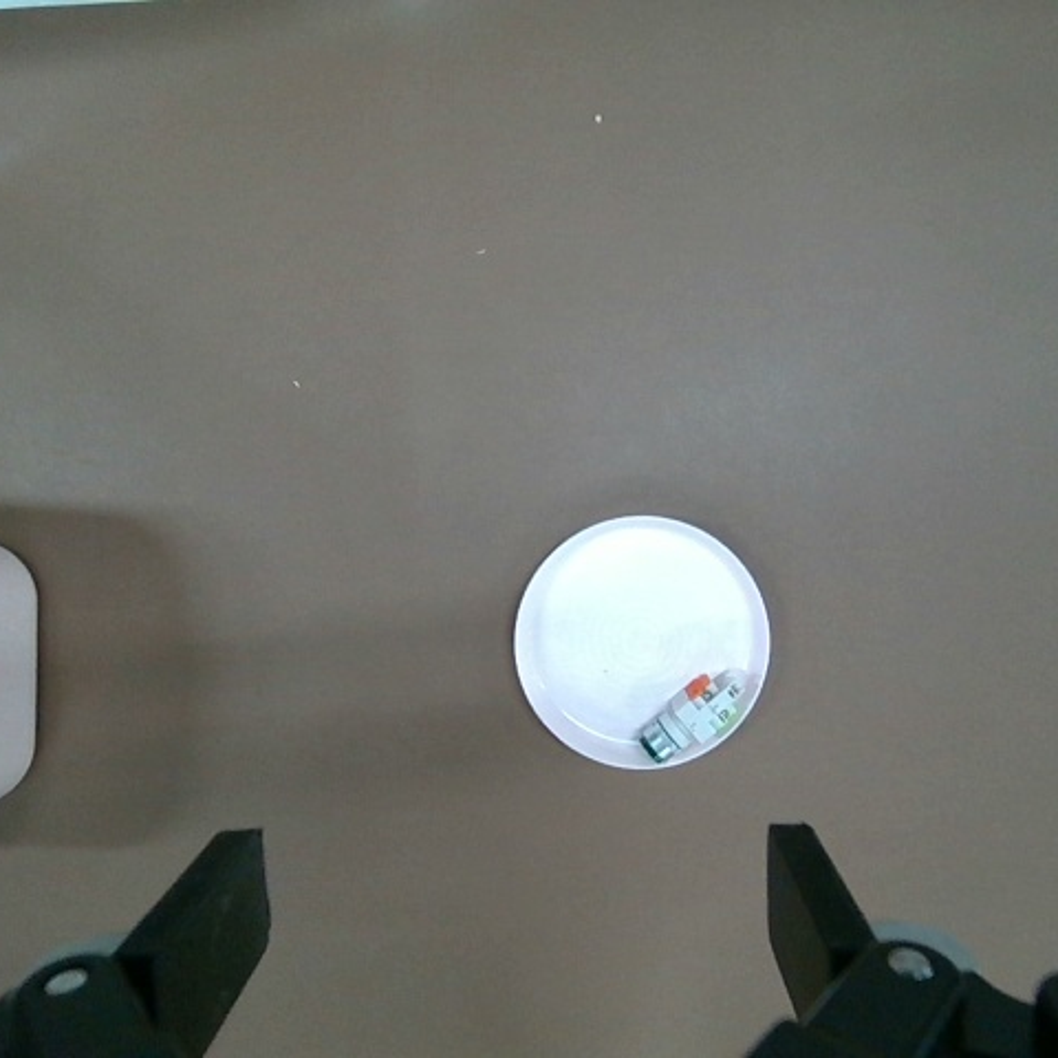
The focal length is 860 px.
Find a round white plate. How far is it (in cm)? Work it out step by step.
Position in the image: (644, 605)
Edges: (514, 642), (768, 642)
Size in pixels = 768 - 514 = 254 px
Physical size ≈ 18.4 cm
Distance from the camera = focal length * physical size / size in pixels = 860 * 18.4 / 254 = 62.3 cm
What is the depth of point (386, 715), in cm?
63.9
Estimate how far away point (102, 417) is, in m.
0.633
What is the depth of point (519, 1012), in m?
0.647
